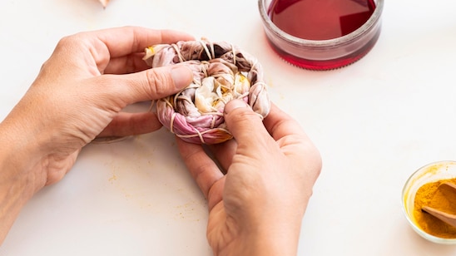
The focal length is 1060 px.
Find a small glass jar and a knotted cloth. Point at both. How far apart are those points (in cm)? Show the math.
Small glass jar: pixel (318, 11), depth ≈ 92.4 cm
Knotted cloth: pixel (208, 87), depth ≈ 85.6 cm
Difference across the image ≈ 11.4 cm
Depth difference = 92.4 - 85.6 = 6.8 cm
Total distance = √(difference across the image² + depth difference²) = √(11.4² + 6.8²) = 13.3 cm
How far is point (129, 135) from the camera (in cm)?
90.0
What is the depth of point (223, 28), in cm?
94.5
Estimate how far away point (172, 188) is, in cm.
87.2
